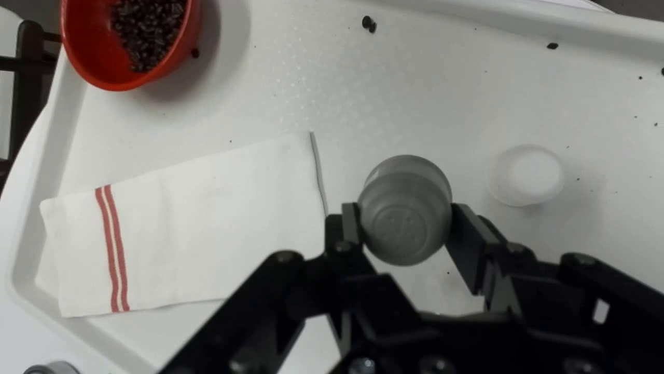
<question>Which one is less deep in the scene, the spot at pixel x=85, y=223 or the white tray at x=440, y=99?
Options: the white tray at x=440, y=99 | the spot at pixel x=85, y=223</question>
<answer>the white tray at x=440, y=99</answer>
